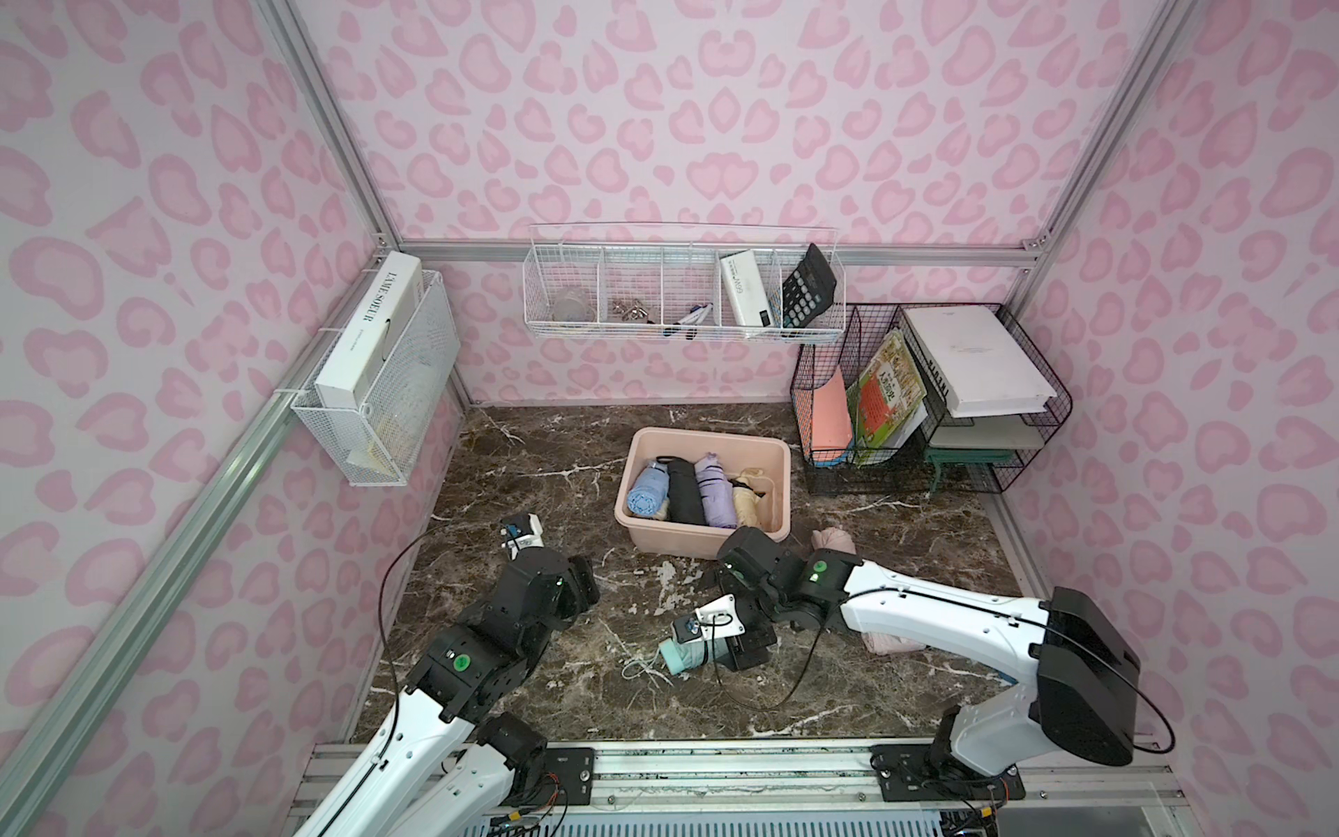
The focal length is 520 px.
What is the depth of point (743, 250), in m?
0.939
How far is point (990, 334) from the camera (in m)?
1.016
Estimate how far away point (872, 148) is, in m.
0.862
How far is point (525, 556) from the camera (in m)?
0.555
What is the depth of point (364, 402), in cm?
69.6
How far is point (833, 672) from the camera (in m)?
0.841
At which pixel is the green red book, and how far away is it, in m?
(886, 406), 1.036 m
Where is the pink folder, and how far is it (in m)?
(829, 413), 1.155 m
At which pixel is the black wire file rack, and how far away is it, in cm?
(967, 390), 90.3 cm
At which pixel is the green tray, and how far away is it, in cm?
(952, 441), 93.9 cm
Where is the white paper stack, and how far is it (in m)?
(976, 363), 0.959 m
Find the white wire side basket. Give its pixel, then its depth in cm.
(378, 442), 74.4 cm
